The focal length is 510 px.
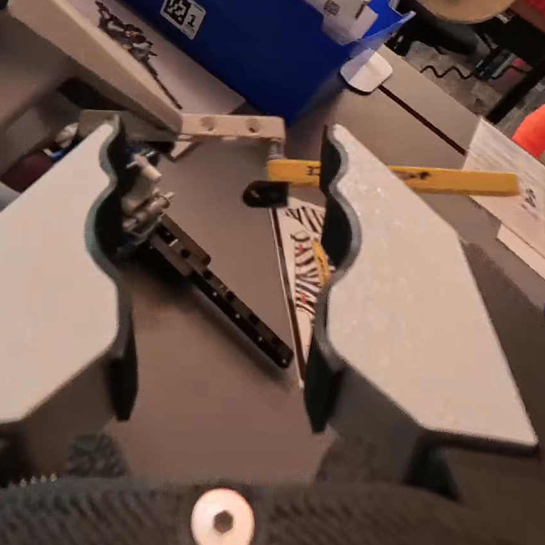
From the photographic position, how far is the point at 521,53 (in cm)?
171.1

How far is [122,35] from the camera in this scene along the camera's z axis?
1.237 ft

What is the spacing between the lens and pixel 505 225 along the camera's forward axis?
0.550m

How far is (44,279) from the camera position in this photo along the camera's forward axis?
3.19 inches

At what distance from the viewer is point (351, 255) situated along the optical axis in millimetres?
93

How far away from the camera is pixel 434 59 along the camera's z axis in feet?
11.050

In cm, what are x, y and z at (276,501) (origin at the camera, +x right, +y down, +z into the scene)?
(0.0, 2.2, 5.8)

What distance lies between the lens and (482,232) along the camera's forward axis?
1.673ft

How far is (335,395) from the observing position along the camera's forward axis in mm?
79

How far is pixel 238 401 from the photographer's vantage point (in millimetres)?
257
